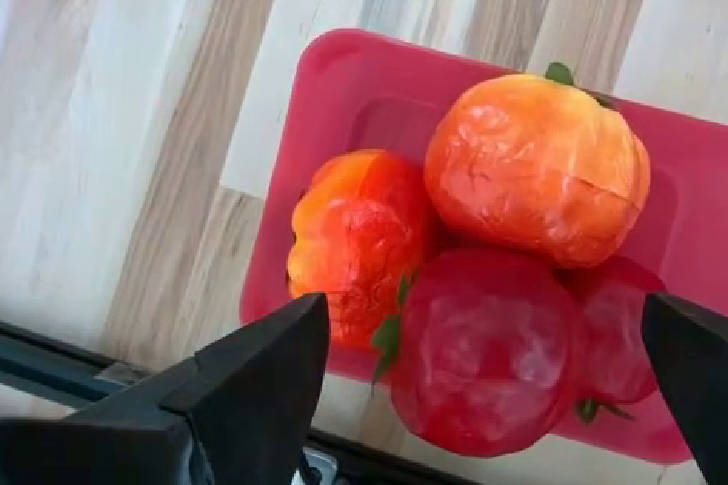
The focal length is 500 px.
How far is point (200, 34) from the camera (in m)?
0.254
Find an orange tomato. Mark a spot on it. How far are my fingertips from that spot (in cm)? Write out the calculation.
Where the fingertips would meet: at (486, 319), depth ≈ 11.0 cm
Orange tomato: at (537, 170), depth ≈ 15.5 cm
Ahead = object depth − fingertip depth = 15.5 − 11.0 = 4.5 cm
Right of the fingertips ≈ 2.0 cm
Down from the fingertips ≈ -3.8 cm
Straight-line distance = √(ahead² + right² + down²) = √(4.5² + 2.0² + (-3.8)²) = 6.2 cm
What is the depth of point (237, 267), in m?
0.259
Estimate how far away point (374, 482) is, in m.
0.234
